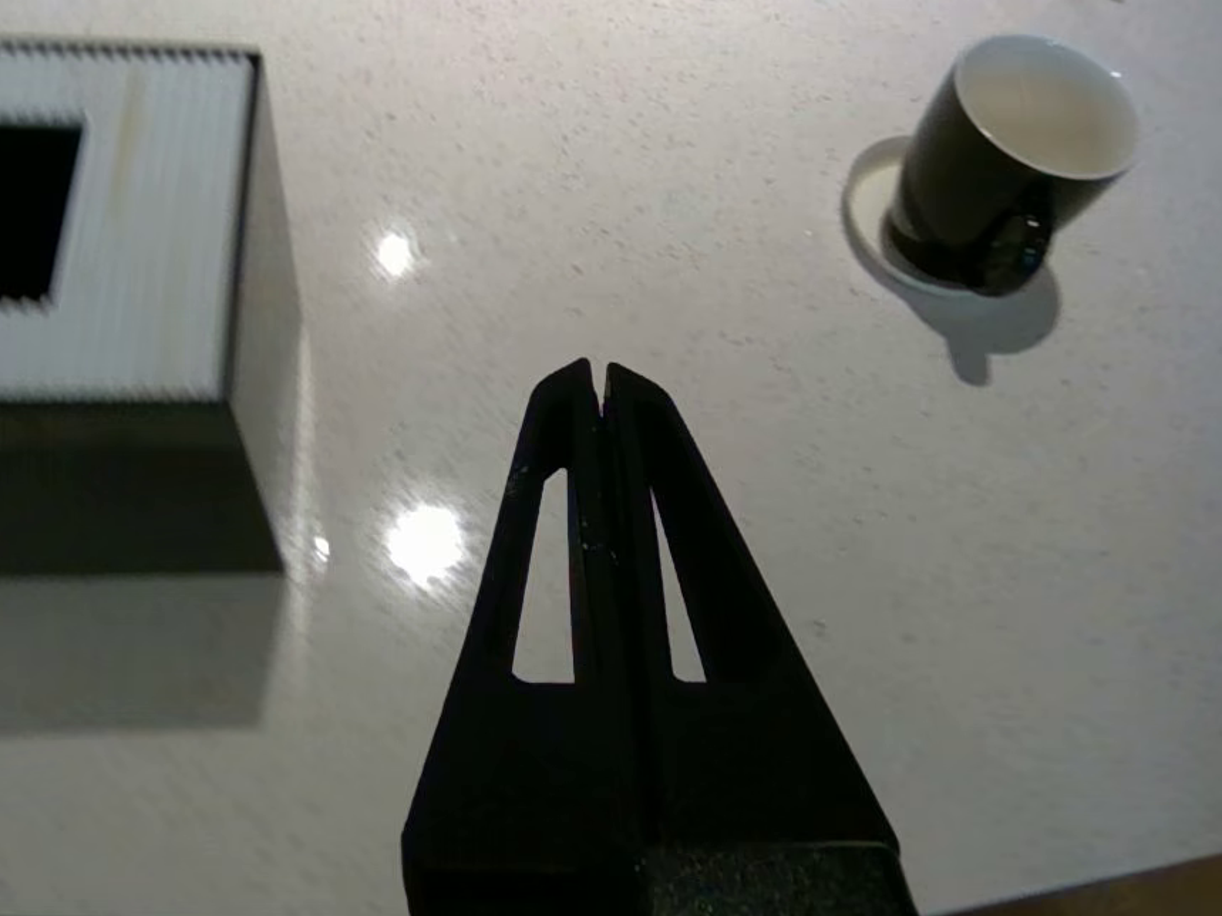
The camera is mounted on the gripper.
Edge to edge, the cup at (x=1026, y=131) spans 82 mm.
The camera sees the cup at (x=1026, y=131) at a depth of 419 mm.
